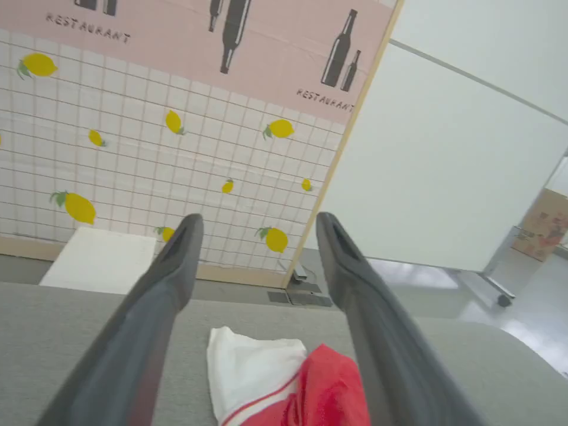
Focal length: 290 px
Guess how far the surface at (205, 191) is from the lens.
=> Estimated at 0.835 metres.
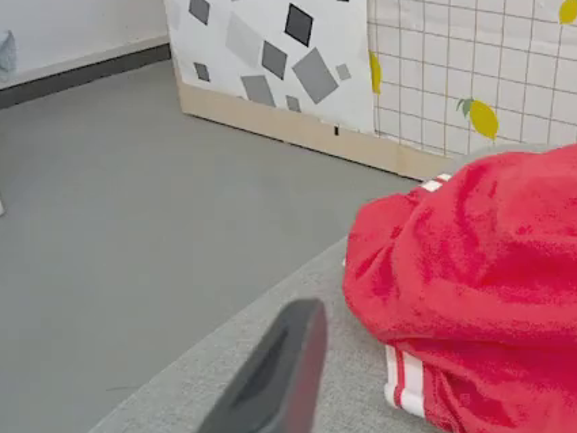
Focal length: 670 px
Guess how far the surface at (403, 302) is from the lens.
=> Estimated at 0.316 metres.
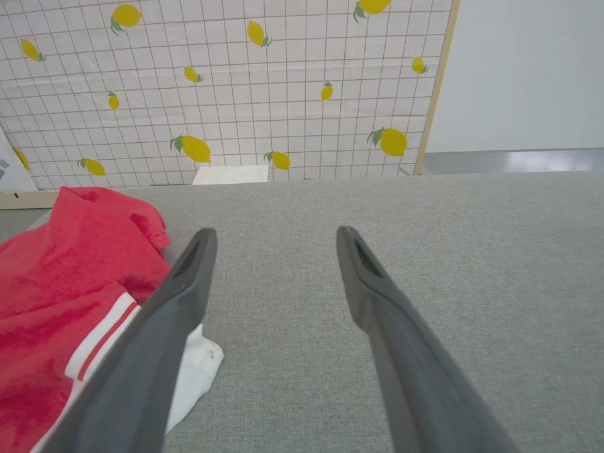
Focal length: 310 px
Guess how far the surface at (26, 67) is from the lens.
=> Estimated at 0.717 metres.
